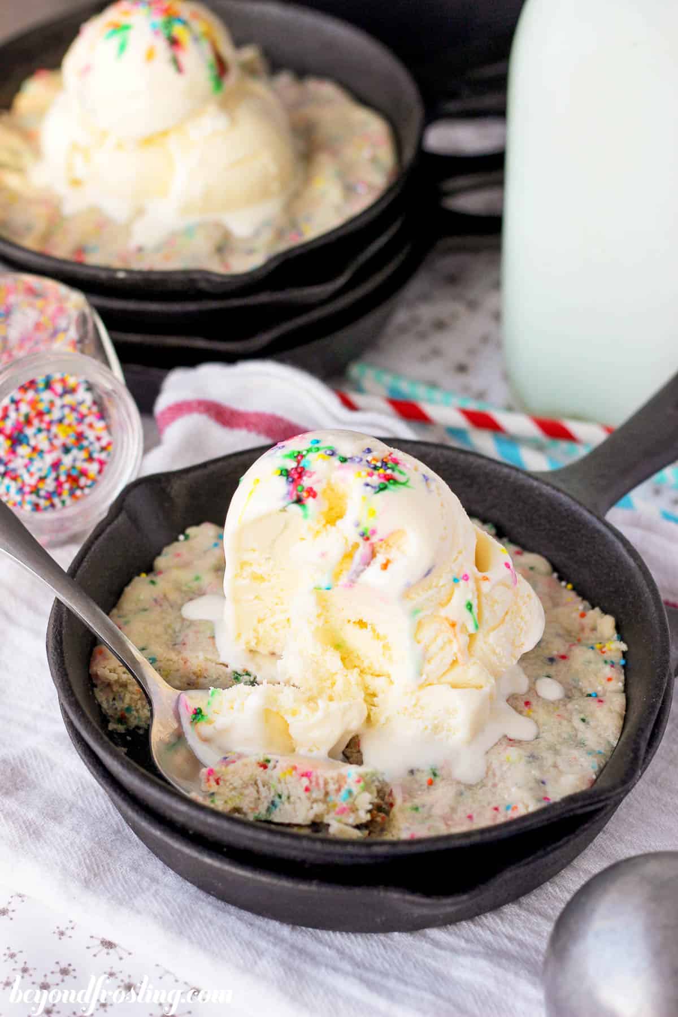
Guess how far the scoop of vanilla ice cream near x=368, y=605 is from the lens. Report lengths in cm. 37.4cm
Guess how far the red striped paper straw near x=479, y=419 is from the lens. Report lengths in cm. 48.3cm
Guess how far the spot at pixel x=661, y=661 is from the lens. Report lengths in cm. 37.6cm
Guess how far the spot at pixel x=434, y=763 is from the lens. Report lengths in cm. 37.4cm
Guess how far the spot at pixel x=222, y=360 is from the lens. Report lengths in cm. 48.7cm
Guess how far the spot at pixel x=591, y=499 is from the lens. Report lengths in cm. 41.9cm
